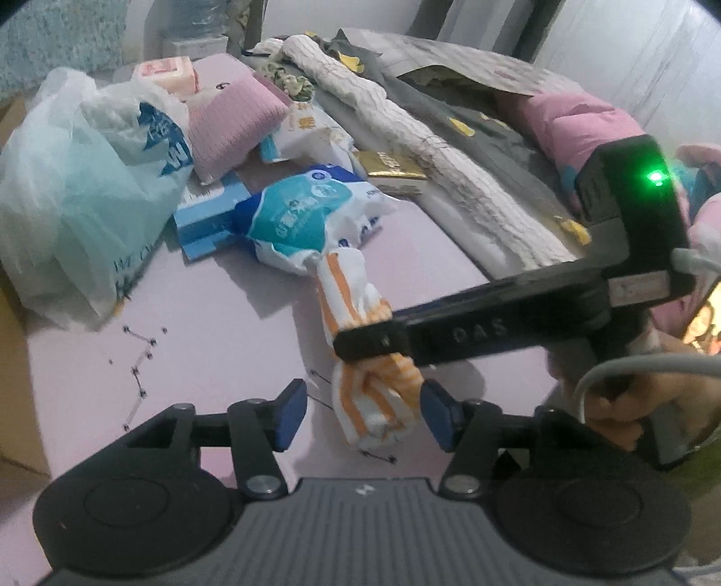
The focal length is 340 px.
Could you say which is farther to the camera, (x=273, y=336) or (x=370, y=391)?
(x=273, y=336)

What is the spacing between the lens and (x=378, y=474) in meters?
0.224

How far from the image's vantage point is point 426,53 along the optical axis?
0.562m

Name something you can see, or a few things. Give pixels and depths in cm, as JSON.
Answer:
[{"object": "pink tabletop", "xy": [203, 342], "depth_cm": 23.7}, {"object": "blue-and-white wipes pack", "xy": [311, 216], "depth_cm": 26.3}, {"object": "full plastic bag", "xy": [81, 203], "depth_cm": 16.2}, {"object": "pink knitted cushion", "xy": [230, 126], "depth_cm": 27.7}, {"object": "orange-and-white striped towel", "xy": [344, 288], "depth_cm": 22.8}]

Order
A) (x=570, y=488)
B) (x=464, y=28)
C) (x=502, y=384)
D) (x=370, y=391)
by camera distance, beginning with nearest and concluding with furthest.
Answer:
1. (x=570, y=488)
2. (x=370, y=391)
3. (x=502, y=384)
4. (x=464, y=28)

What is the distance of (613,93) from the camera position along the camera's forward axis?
4.786ft

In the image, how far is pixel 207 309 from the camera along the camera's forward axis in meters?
0.254

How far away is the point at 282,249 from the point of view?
0.259 metres

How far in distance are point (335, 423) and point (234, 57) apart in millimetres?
736

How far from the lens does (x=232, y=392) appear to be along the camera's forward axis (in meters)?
0.224

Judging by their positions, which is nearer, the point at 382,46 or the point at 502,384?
the point at 502,384

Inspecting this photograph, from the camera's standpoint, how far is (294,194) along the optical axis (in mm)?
268

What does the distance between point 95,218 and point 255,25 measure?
1814 mm

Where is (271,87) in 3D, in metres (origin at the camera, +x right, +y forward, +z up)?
(-0.098, 0.296, 0.234)

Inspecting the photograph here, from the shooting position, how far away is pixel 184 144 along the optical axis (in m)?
0.241

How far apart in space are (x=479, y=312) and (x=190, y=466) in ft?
0.395

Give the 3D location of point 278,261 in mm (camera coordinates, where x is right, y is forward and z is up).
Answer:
(-68, 261, 36)

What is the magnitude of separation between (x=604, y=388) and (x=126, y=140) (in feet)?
1.162
